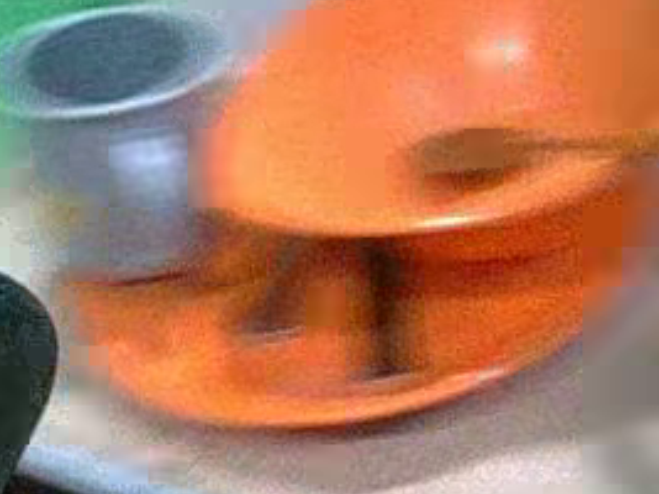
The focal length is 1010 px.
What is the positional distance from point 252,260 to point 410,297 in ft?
0.22

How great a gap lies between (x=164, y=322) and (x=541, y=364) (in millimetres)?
127

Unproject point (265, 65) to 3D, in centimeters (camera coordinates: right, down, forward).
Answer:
(-2.4, -6.6, 36.2)

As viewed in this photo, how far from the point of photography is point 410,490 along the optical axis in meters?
0.26

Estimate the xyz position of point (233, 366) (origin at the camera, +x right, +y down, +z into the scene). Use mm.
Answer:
(-30, 37, 313)

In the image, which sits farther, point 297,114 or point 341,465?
point 297,114

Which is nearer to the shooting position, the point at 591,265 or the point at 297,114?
the point at 591,265

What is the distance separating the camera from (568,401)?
0.902 feet

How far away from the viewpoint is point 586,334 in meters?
0.29

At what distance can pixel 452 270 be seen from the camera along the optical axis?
324 mm

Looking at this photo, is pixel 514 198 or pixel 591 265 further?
pixel 591 265

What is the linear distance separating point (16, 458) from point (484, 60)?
1.016 feet

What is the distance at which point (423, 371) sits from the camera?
28.3cm

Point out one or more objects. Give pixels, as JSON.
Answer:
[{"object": "spoon", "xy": [526, 149]}]

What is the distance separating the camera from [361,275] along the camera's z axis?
0.34 metres

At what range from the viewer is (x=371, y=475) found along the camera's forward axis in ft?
0.89

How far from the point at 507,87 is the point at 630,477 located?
170 millimetres

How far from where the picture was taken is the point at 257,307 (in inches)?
13.24
